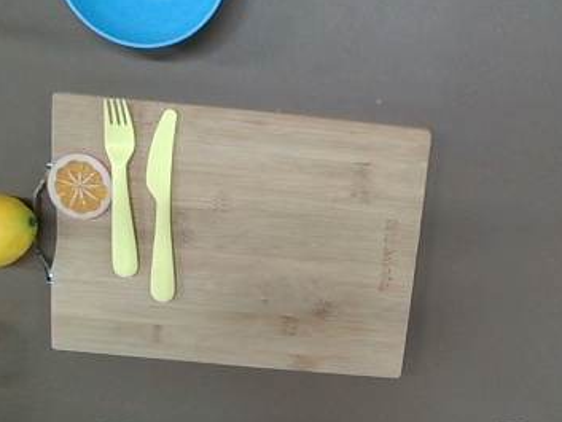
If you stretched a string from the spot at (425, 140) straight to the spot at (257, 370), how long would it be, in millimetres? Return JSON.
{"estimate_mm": 271}
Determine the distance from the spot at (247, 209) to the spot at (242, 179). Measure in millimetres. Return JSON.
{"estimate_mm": 28}
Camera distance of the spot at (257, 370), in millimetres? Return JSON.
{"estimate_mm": 603}
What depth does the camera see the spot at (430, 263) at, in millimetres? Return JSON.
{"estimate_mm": 568}
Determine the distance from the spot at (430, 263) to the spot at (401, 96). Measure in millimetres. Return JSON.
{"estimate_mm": 157}
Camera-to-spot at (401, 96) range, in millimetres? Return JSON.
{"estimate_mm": 539}
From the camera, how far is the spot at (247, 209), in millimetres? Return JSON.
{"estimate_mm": 558}
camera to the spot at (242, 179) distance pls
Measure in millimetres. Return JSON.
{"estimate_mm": 553}
